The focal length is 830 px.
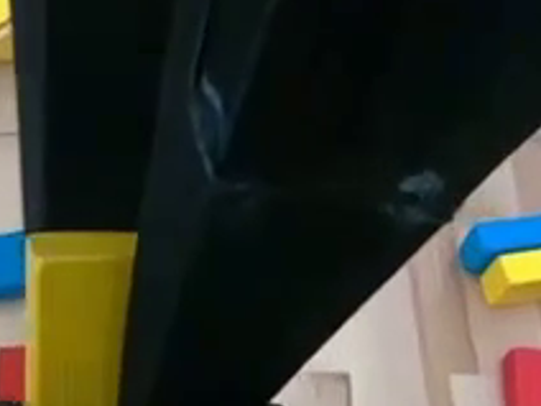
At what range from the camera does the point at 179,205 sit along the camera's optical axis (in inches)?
2.84

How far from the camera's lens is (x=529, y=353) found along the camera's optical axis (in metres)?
0.388

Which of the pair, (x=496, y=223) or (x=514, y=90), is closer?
(x=514, y=90)

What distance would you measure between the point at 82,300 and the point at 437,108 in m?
0.039

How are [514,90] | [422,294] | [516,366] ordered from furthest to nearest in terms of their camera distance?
[422,294] > [516,366] > [514,90]

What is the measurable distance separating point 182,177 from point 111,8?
0.033 m

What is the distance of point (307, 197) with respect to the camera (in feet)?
0.240

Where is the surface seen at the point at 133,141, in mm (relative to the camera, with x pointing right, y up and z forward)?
(-16, 7, 99)

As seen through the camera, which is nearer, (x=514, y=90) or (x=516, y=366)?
(x=514, y=90)

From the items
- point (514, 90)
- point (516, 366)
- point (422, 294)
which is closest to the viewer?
point (514, 90)

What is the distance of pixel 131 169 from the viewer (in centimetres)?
9.9

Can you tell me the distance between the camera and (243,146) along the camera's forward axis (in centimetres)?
6.7

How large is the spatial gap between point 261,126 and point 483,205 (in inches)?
15.27

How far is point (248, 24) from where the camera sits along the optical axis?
0.063 m

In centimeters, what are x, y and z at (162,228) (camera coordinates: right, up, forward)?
(-1.0, -0.2, 7.5)

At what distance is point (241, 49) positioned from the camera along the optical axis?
2.53 inches

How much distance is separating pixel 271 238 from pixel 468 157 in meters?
0.019

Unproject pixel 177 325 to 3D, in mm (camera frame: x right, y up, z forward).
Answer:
(-8, -11, 75)

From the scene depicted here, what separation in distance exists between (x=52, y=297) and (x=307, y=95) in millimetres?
36

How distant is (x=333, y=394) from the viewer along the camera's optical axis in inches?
15.03

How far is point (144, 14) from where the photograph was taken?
3.86 inches
